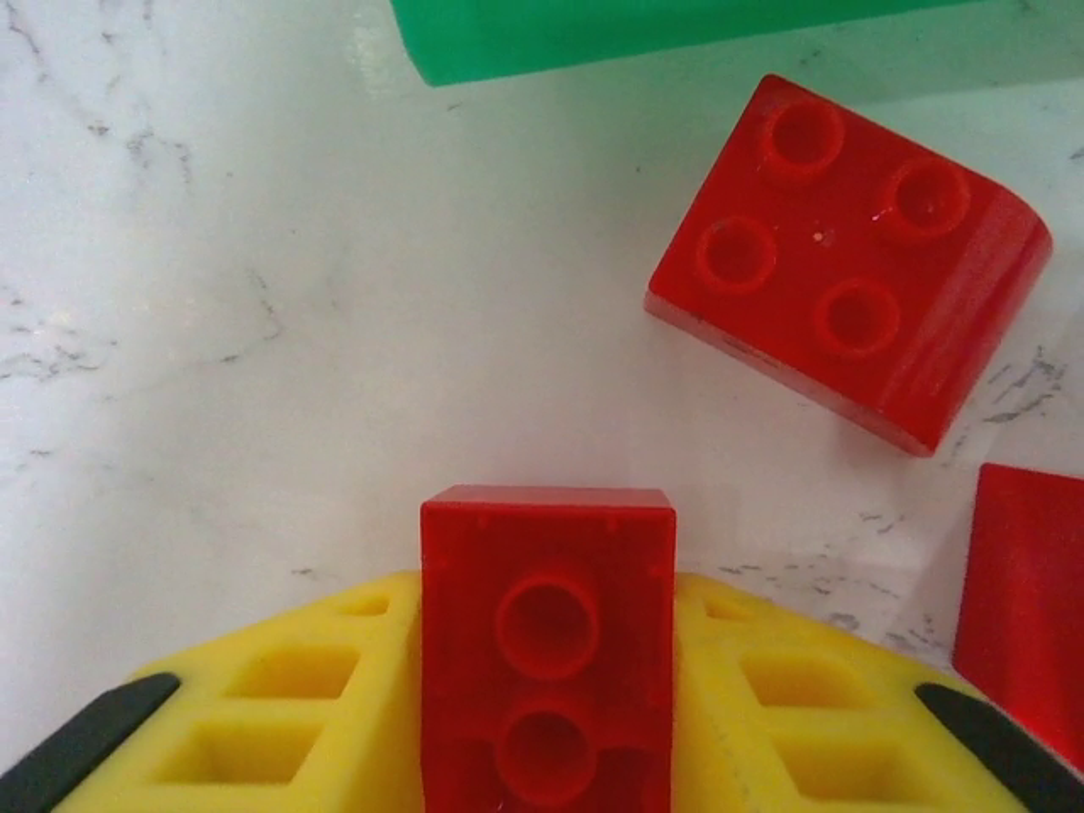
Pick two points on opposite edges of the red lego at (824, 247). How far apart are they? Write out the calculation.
Physical size ≈ 4.3 cm
Edge pixels: (705, 183), (997, 341)
Size in the image = √((997 - 705)² + (341 - 183)²) = 332 px
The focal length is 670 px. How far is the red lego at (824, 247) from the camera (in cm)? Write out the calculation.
Depth = focal length × physical size / size in the image = 670 × 4.3 / 332 = 8.7 cm
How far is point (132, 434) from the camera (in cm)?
11.4
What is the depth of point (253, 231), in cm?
11.1
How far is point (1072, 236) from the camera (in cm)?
9.6
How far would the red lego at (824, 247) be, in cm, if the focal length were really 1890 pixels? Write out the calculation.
Depth = focal length × physical size / size in the image = 1890 × 4.3 / 332 = 24.5 cm
